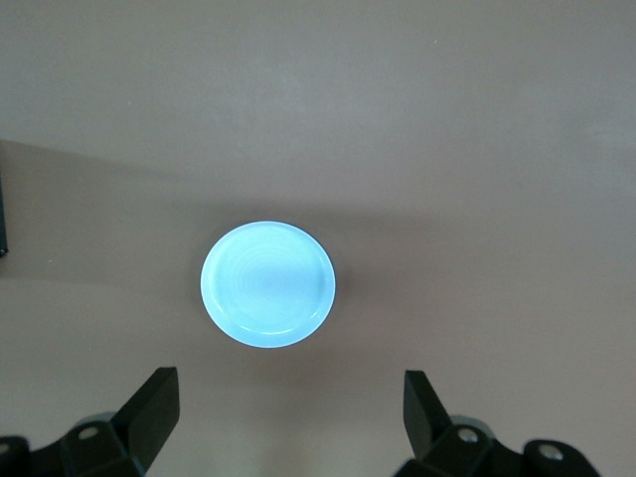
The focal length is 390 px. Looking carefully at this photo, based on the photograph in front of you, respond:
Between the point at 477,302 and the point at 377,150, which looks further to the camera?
the point at 477,302

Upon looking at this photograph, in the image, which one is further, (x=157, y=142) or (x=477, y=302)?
(x=477, y=302)

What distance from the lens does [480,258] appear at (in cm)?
55.4

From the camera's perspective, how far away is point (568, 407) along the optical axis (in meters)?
0.618

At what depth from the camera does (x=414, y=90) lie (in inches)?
19.61

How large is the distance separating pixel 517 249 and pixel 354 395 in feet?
1.073

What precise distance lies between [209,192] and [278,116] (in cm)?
13.7

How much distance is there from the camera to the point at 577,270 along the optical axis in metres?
0.564

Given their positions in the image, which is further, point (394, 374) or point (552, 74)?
point (394, 374)

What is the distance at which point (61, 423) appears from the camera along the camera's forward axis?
58.7 centimetres

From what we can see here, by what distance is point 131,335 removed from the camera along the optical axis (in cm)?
56.0

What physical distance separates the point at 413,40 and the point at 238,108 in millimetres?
239

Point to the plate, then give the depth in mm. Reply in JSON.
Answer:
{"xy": [269, 282], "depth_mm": 549}

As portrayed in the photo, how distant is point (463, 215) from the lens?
1.766ft

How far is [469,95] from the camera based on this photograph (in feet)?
1.647

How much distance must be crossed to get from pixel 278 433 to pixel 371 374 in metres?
0.177

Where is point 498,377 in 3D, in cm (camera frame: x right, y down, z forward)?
(27.9, 21.5, 59.9)

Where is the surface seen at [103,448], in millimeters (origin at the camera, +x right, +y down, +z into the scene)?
(-57, 55, 101)
